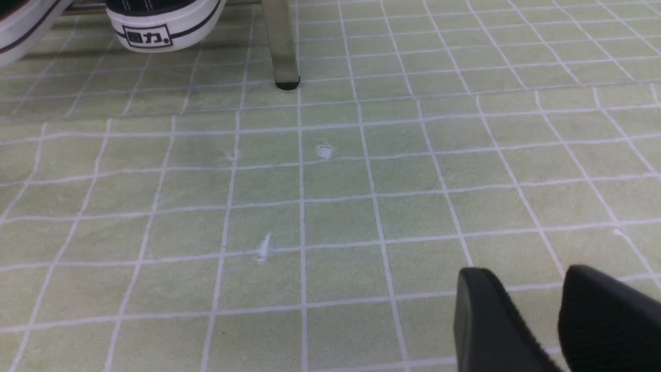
Taking 0.1 m as the threshold, is the spot at pixel 545,307 beyond it from the camera? Write 1 for yes and 0 for no. -> 1
Could you tell me how far apart the spot at pixel 234,263 and the spot at pixel 192,291 really are? -> The Euclidean distance from the spot at pixel 234,263 to the spot at pixel 192,291 measures 0.027 m.
Depth to the spot at pixel 32,189, please. -> From the viewpoint of this photo, the spot at pixel 32,189 is 0.326 m away.
Can you measure the spot at pixel 482,154 to the spot at pixel 612,181? -> From the spot at pixel 482,154 to the spot at pixel 612,181 it is 0.083 m.
is the spot at pixel 234,263 closer than 0.58 m to the camera
Write 1 for yes and 0 for no. -> 1
Is the spot at pixel 482,154 nearer than 0.56 m to the camera or not? Write 1 for yes and 0 for no. -> 1
What depth does the camera see the spot at pixel 612,181 at? -> The camera is separated from the spot at pixel 612,181 by 0.307 m.
